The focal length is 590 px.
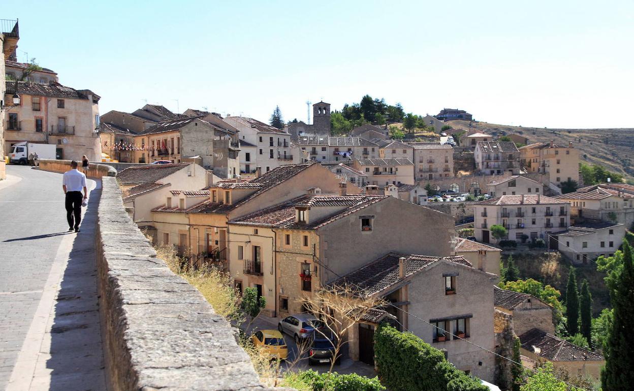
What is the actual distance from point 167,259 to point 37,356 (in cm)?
794

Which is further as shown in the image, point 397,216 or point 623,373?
point 397,216

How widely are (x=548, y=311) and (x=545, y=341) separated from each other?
13.8 ft

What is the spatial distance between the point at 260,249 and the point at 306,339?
784 cm

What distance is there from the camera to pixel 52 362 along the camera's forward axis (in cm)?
541

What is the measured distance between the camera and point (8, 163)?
4022 cm

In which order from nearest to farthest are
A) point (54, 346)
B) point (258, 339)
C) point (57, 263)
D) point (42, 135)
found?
point (54, 346) → point (57, 263) → point (258, 339) → point (42, 135)

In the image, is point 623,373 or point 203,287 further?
point 623,373

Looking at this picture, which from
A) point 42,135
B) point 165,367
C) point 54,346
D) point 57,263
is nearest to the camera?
point 165,367

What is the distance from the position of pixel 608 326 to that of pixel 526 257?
4996 cm

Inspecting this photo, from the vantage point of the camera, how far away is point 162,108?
70438 mm

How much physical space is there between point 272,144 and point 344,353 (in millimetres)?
48670

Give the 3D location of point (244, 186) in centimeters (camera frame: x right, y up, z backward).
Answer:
(-383, 47, -3095)

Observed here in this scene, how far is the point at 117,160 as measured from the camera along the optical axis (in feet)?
187

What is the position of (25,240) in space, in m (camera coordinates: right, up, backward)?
(-5.73, -0.89, -11.49)

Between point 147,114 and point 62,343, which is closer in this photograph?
point 62,343

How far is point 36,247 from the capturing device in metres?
10.9

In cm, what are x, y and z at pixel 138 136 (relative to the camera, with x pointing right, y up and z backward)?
(-1676, 557, -5509)

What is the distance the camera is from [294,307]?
25.7m

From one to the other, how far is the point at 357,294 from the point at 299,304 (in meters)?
4.73

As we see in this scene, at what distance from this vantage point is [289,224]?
2606 cm

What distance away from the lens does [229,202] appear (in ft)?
100

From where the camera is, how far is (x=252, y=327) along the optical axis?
23609 millimetres
